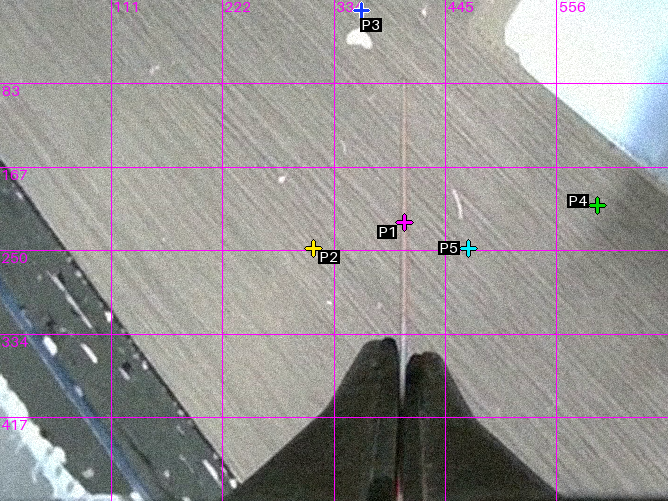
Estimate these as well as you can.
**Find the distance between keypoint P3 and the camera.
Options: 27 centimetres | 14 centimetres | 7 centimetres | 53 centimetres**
27 centimetres

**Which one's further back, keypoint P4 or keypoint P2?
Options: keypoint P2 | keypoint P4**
keypoint P2

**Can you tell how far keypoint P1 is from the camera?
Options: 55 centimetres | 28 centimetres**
28 centimetres

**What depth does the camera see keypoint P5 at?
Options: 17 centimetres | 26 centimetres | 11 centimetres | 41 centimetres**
26 centimetres

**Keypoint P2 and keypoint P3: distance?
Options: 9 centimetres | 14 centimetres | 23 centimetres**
9 centimetres

